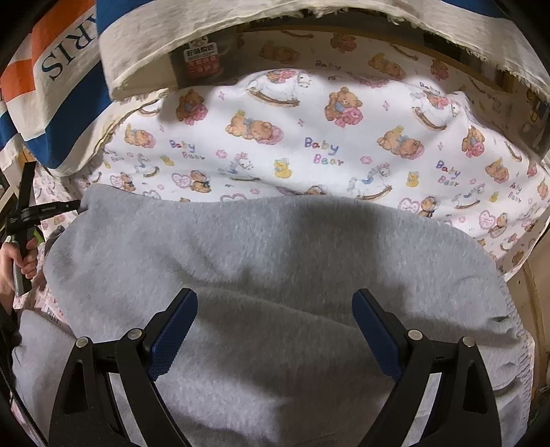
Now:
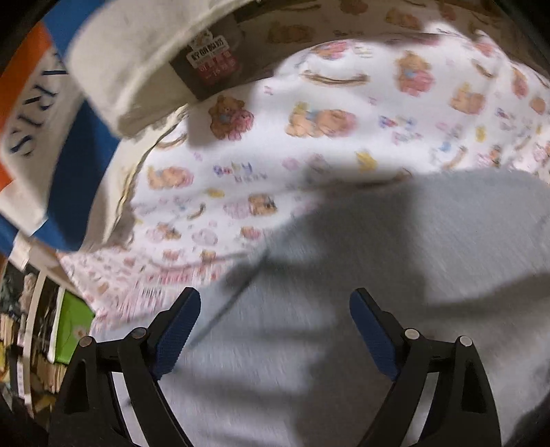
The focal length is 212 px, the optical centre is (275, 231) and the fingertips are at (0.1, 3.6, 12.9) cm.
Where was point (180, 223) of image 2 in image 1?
[137, 178]
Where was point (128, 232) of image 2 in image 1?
[97, 172]
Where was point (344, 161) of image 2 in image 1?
[264, 165]
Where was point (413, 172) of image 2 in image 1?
[327, 192]
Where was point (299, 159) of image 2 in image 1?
[229, 152]
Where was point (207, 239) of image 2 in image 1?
[154, 199]
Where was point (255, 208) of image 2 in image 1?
[194, 183]
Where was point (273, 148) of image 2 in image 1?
[213, 138]
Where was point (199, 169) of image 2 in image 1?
[160, 138]
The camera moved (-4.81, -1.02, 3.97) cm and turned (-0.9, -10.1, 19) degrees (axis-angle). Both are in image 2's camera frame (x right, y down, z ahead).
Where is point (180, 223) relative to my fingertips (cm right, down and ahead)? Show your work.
In image 1: (137, 178)
Lens distortion: too large to triangulate
Depth ~ 23.0 cm
Right of the camera ~ -11.1 cm
Down from the camera ~ -1.0 cm
Offset = (right, down, depth) - fingertips = (-11.1, -1.0, 23.0) - (0.1, 3.6, 12.9) = (-11.2, -4.6, 10.1) cm
If I closed now, would that point be between the fingertips? no
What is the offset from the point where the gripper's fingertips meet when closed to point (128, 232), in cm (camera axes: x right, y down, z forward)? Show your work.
In image 1: (97, 172)
Lens distortion: too large to triangulate
Depth ~ 24.4 cm
Right of the camera ~ -20.5 cm
Down from the camera ~ 0.1 cm
Offset = (right, down, depth) - fingertips = (-20.5, 0.1, 24.4) - (0.1, 3.6, 12.9) = (-20.6, -3.5, 11.5) cm
If I closed now, would that point be between the fingertips? no
